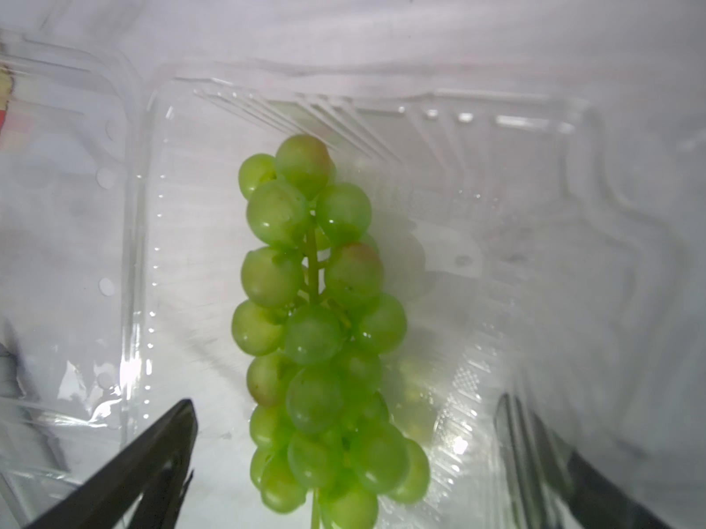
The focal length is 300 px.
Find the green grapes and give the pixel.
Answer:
(317, 321)

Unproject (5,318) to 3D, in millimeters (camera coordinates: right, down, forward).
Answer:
(-416, 61, 338)

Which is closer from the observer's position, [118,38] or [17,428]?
[118,38]

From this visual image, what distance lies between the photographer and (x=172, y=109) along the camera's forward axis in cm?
16.2

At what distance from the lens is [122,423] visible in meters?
0.229

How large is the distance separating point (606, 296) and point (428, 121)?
7.4 cm

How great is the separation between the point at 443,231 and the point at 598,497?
72 mm

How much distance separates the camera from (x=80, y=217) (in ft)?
0.735

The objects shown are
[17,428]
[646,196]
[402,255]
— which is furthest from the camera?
[17,428]

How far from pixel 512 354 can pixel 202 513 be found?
21.3cm

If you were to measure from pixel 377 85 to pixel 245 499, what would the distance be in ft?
0.691

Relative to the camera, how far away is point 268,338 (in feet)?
0.307

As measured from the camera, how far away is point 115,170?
195mm

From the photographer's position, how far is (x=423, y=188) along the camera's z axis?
10.7 cm

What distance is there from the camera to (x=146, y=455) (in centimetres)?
7.2

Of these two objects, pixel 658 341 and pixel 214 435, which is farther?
pixel 214 435

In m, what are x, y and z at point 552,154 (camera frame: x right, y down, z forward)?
(0.060, -0.031, 0.090)

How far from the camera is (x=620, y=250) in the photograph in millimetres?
86

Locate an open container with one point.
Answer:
(500, 151)
